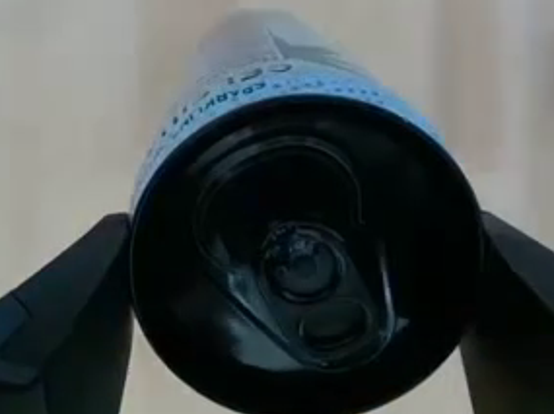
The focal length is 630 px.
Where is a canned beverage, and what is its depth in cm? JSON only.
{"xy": [306, 214], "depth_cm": 8.6}
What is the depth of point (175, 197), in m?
0.09
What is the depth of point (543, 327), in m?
0.07
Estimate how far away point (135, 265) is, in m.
0.09
